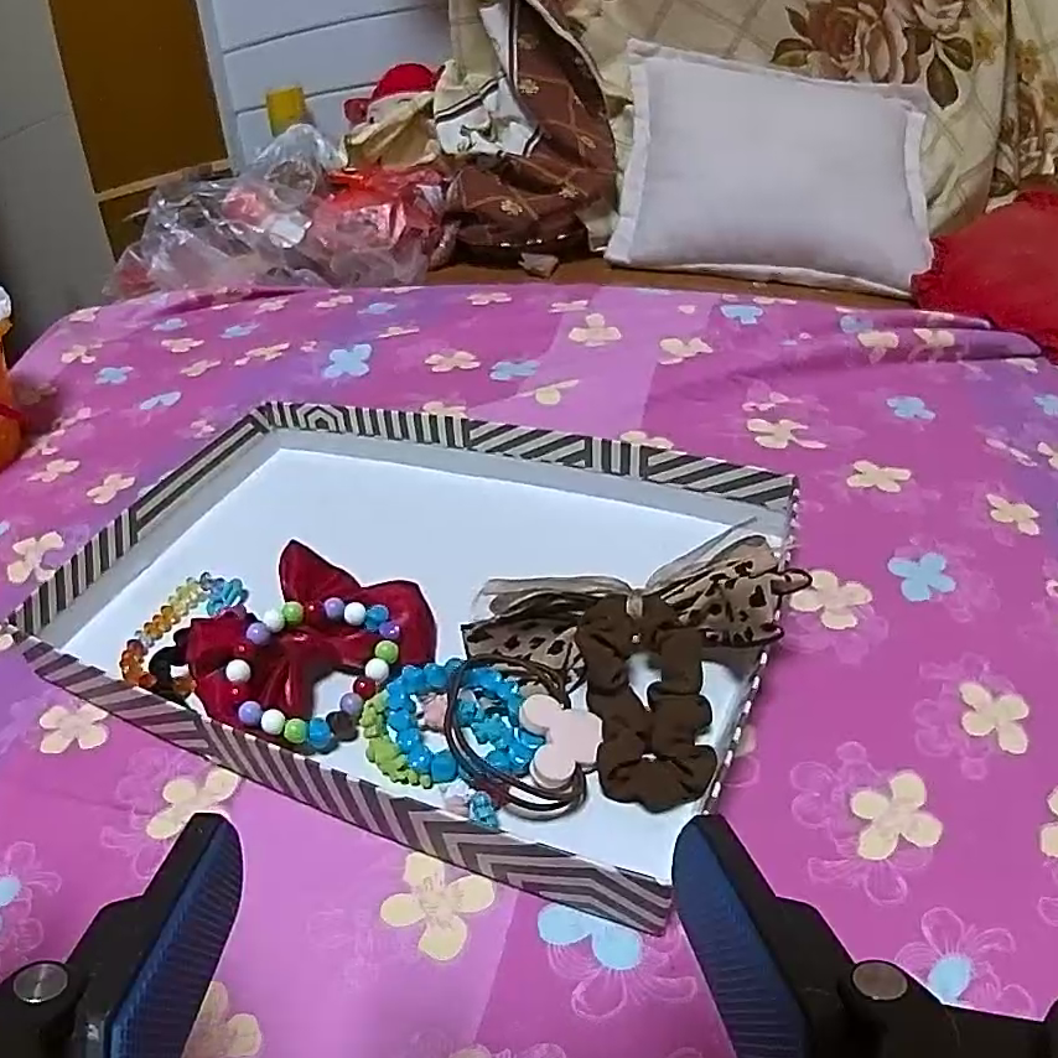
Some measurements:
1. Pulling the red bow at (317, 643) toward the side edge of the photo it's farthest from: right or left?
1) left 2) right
2
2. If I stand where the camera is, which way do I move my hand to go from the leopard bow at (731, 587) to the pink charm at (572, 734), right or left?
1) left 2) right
1
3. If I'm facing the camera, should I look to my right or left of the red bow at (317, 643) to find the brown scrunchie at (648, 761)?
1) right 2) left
2
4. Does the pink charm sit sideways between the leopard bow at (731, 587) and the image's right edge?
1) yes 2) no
2
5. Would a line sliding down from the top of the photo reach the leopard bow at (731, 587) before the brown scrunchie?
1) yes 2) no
1
